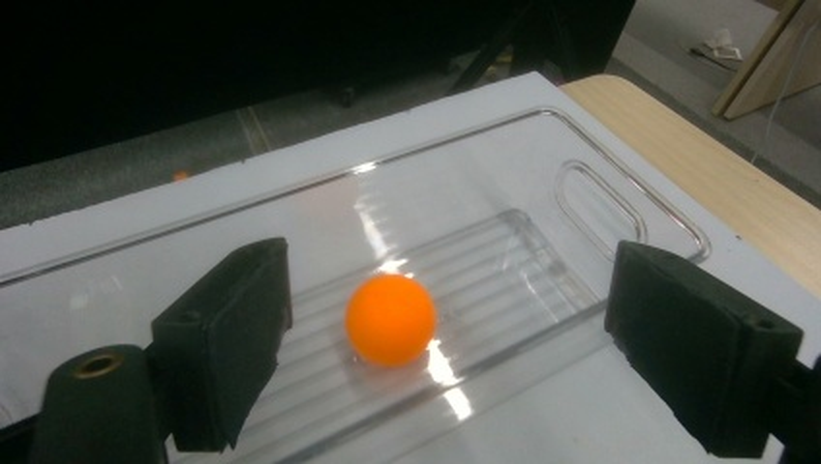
Tell me the width of the orange ball in the real world. (Unit: centimeters) A rough figure will do. Say it as you would aloud. -> four centimetres
How far into the scene is the orange ball, counting from the camera (centimeters)? A rough figure will do. Say it as you would aloud. -> seventeen centimetres
